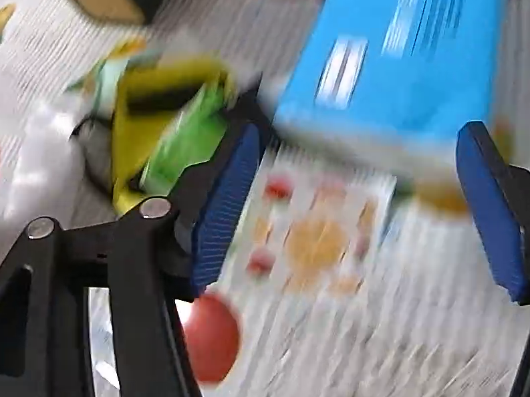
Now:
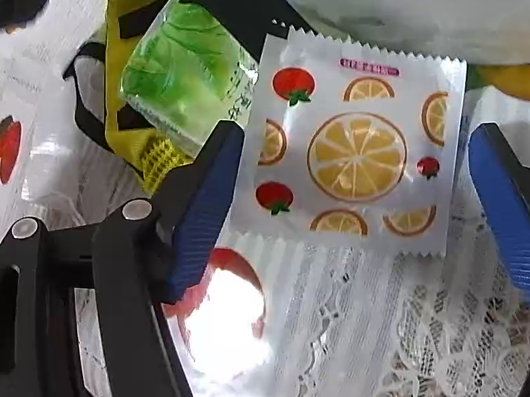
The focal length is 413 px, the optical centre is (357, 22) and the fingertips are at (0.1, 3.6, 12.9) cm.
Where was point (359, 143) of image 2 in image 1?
[321, 235]
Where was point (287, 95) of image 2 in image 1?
[273, 196]
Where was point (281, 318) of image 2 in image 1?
[252, 346]
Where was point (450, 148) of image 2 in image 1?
[374, 243]
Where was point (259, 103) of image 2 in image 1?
[255, 199]
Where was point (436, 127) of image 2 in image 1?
[366, 229]
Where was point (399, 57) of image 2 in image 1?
[349, 174]
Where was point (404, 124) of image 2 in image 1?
[352, 226]
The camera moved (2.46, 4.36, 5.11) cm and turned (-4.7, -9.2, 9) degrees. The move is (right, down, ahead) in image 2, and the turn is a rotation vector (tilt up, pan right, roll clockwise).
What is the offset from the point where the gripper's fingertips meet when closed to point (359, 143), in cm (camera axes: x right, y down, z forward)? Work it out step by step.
Same point in image 1: (321, 235)
Lens distortion: large, but it has little effect on this depth
With the camera's turn undone = (321, 235) rotated by (4.7, 9.2, -9) degrees = (417, 193)
Parallax in x = 417 - 359 = 58 px
Pixels from centre = 417 - 357 = 60 px
Depth = (focal length × move right - pixels from centre × move ahead) / parallax = (413 × 2.46 - 60 × 5.11) / 58 = (1015.98 - 306.6) / 58 = 709.38 / 58 = 12.2 cm
Right of the camera = (x - centre x) × depth / focal length = (359 - 357) × 12.2 / 413 = 0.1 cm
Down from the camera = (y - centre y) × depth / focal length = (143 - 22) × 12.2 / 413 = 3.6 cm
From the fingertips = (right, down, depth) - fingertips = (0.1, 3.6, 12.2) - (0.1, 3.6, 12.9) = (0.0, 0.0, -0.7) cm
Between the fingers? yes
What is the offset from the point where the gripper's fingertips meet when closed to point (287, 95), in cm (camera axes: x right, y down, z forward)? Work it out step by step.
Same point in image 1: (273, 196)
Lens distortion: large, but it has little effect on this depth
With the camera's turn undone = (273, 196) rotated by (4.7, 9.2, -9) degrees = (366, 161)
Parallax in x = 366 - 287 = 79 px
Pixels from centre = 366 - 357 = 9 px
Depth = (focal length × move right - pixels from centre × move ahead) / parallax = (413 × 2.46 - 9 × 5.11) / 79 = (1015.98 - 45.99) / 79 = 969.99 / 79 = 12.3 cm
Right of the camera = (x - centre x) × depth / focal length = (287 - 357) × 12.3 / 413 = -2.1 cm
Down from the camera = (y - centre y) × depth / focal length = (95 - 22) × 12.3 / 413 = 2.2 cm
From the fingertips = (right, down, depth) - fingertips = (-2.1, 2.2, 12.3) - (0.1, 3.6, 12.9) = (-2.2, -1.4, -0.6) cm
Between the fingers? maybe
